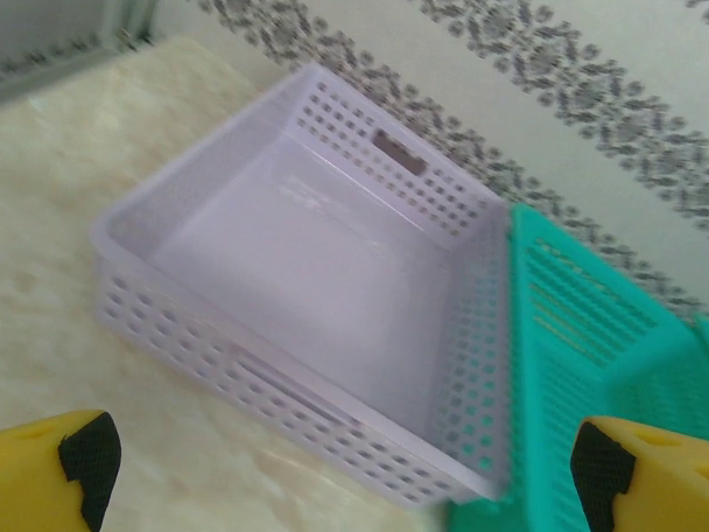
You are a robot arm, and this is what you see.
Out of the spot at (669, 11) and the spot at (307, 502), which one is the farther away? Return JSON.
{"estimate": "spot at (669, 11)"}

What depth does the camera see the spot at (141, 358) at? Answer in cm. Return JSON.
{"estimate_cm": 26.7}

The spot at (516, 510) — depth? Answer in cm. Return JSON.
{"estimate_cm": 22.8}

